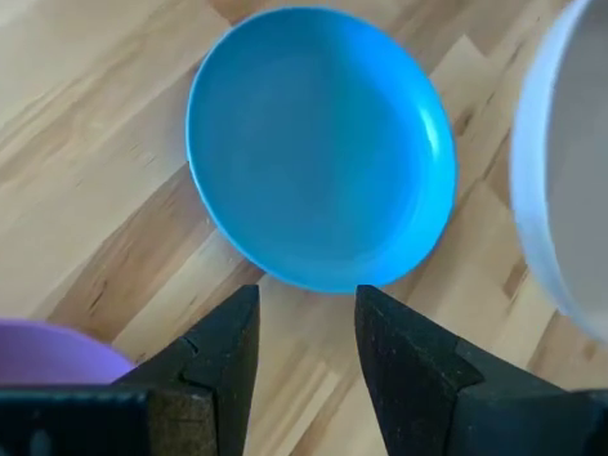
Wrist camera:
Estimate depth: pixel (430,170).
32.7 cm
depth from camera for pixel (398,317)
8.6 cm
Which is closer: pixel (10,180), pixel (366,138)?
pixel (10,180)
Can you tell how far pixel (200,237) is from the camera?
26.6 cm
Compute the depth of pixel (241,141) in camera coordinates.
28.0 cm
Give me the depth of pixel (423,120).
33.0 cm
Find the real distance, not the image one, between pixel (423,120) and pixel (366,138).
4.7 cm
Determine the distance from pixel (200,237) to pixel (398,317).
20.0 cm
